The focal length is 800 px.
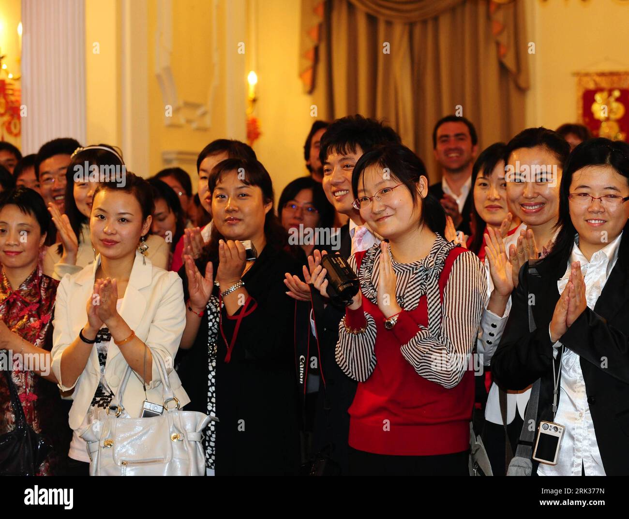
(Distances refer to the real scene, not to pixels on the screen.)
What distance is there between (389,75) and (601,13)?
1891 mm

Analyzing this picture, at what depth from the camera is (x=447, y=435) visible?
228cm

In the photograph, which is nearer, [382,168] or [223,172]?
[382,168]

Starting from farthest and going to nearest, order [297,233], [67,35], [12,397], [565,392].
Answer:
1. [67,35]
2. [297,233]
3. [12,397]
4. [565,392]

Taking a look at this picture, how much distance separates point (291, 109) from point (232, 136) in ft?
6.59

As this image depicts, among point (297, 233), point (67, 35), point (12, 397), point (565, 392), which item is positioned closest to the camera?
point (565, 392)

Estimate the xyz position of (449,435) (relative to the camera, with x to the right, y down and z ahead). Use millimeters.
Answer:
(386, 504, 2285)

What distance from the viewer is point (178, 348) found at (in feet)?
9.19

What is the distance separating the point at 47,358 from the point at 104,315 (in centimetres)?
41

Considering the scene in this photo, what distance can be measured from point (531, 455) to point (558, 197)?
97 centimetres

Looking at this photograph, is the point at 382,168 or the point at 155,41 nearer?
the point at 382,168

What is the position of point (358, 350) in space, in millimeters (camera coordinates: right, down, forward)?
(130, 268, 2352)

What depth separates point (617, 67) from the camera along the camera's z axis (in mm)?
6879

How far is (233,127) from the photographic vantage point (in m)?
5.74

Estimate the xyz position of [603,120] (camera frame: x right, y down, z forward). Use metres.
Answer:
(2.49, -1.20, 6.88)

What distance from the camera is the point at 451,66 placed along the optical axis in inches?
280

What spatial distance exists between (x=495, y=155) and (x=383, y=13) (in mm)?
4332

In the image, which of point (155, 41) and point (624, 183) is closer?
point (624, 183)

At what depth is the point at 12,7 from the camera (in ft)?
21.5

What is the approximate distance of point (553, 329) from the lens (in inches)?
84.3

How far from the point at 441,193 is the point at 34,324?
2.76 m

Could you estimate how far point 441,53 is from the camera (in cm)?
707

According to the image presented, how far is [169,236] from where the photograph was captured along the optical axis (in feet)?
12.4
